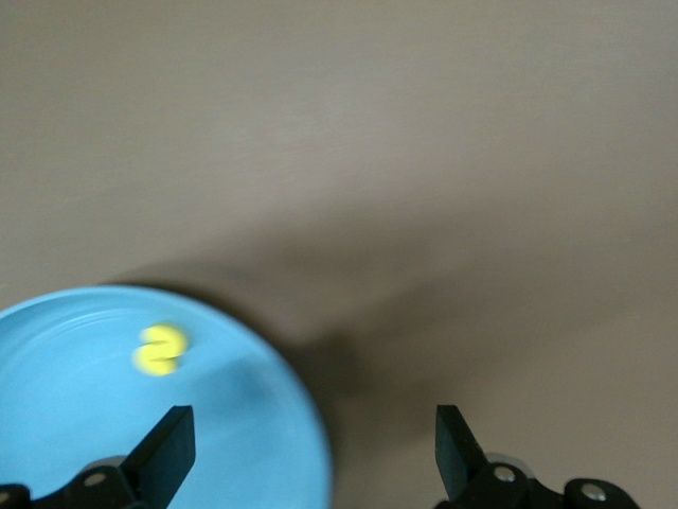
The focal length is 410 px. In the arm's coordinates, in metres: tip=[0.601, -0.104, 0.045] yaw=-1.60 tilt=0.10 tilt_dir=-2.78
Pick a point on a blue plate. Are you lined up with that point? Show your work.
Blue plate: pixel (78, 405)
Going straight down, the gripper lands at: (318, 360)
Error right in the picture ≈ -0.124 m
Error up in the picture ≈ -0.019 m
Picture right, in the arm's axes = (cos(yaw), sin(yaw)) = (cos(-1.60), sin(-1.60)) = (-0.029, -1.000)
Picture up, in the arm's axes = (-sin(yaw), cos(yaw)) = (1.000, -0.029)
Move = error right * picture right + error up * picture up = -0.124 * (-0.029, -1.000) + (-0.019) * (1.000, -0.029) = (-0.015, 0.125) m
Goal = tip + move = (0.601, -0.104) + (-0.015, 0.125) = (0.586, 0.021) m
Length of the move = sqrt((-0.015)^2 + 0.125^2) = 0.126 m
Lined up (within 0.02 m)? 0.126 >= 0.02, so no
